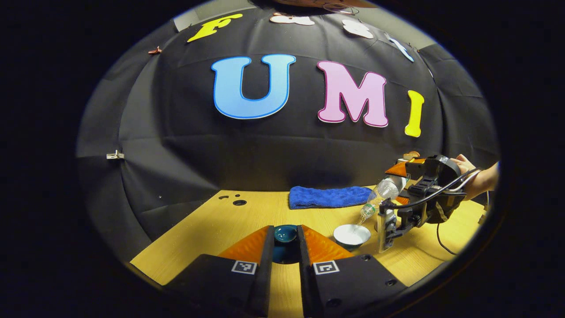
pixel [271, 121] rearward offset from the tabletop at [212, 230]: 18.6cm
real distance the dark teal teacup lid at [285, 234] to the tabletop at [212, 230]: 28.3cm
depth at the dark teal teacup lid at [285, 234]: 12.6cm
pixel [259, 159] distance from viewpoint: 54.2cm
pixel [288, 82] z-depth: 44.2cm
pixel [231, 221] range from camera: 36.6cm
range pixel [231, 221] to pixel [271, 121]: 39.9cm
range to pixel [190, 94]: 42.1cm
